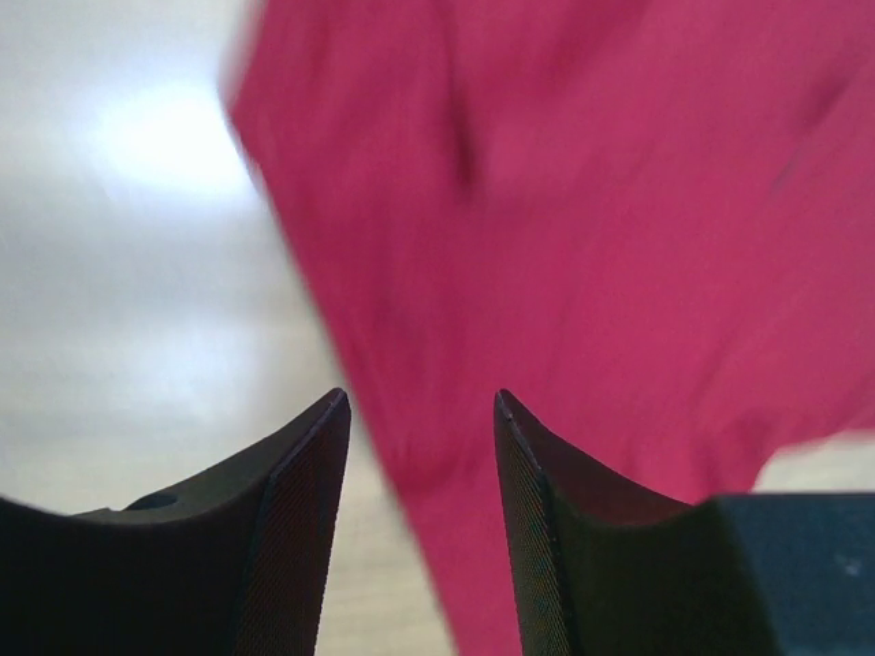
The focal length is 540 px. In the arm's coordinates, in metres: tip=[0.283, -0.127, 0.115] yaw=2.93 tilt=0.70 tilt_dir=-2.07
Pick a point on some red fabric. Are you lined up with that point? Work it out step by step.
Red fabric: at (596, 208)
Spot straight below the gripper: (377, 332)
Gap right in the picture: about 0.106 m
Gap up in the picture: about 0.054 m
Picture right, in the arm's axes = (cos(yaw), sin(yaw)) = (cos(2.93), sin(2.93)) = (-0.978, 0.210)
Picture up, in the arm's axes = (-sin(yaw), cos(yaw)) = (-0.210, -0.978)
Move = gap right * picture right + gap up * picture up = 0.106 * (-0.978, 0.210) + 0.054 * (-0.210, -0.978) = (-0.115, -0.031) m
Goal = tip + move = (0.283, -0.127) + (-0.115, -0.031) = (0.168, -0.158) m
Distance to move = sqrt((-0.115)^2 + (-0.031)^2) = 0.119 m
Lined up (within 0.02 m)? 0.119 >= 0.02, so no
